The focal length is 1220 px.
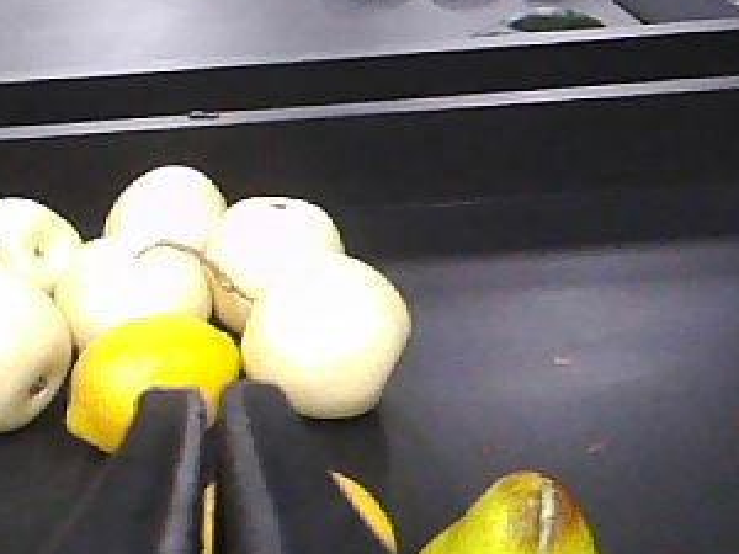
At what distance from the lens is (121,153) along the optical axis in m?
0.81

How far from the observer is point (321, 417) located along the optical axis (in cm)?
61.2

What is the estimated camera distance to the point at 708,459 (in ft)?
1.95

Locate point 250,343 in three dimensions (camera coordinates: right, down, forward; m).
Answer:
(-0.059, 0.033, 0.603)

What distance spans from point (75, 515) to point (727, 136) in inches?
32.18

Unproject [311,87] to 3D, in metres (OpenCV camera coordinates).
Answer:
(-0.043, -0.143, 0.913)

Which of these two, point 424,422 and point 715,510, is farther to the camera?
point 424,422

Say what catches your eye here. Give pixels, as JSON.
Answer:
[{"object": "lemon", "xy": [151, 370]}]

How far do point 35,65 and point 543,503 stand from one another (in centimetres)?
84.6

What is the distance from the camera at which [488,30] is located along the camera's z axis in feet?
3.90

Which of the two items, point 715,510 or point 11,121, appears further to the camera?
point 11,121

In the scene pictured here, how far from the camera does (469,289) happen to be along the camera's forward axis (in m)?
0.74

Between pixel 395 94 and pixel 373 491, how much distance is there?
42.5 cm

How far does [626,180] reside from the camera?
86.5 cm

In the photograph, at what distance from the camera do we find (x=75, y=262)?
648 millimetres

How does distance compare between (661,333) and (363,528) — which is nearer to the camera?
(363,528)

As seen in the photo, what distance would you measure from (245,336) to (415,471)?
105mm

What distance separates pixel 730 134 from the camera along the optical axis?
856 millimetres
